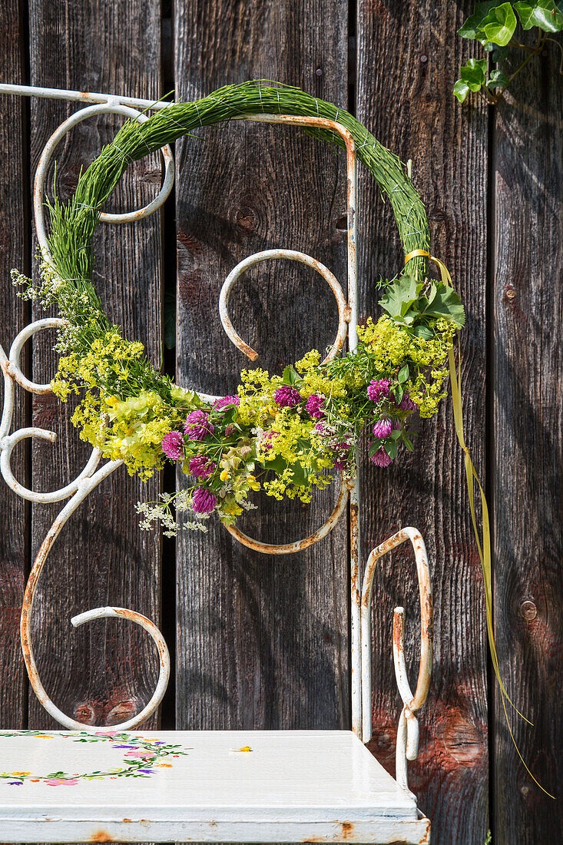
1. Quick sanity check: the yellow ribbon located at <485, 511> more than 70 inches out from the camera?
nope
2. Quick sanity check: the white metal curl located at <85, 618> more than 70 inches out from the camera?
nope
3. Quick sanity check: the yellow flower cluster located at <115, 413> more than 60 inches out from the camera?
nope
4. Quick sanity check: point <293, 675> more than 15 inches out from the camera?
yep
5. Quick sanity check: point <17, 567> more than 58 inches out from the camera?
nope
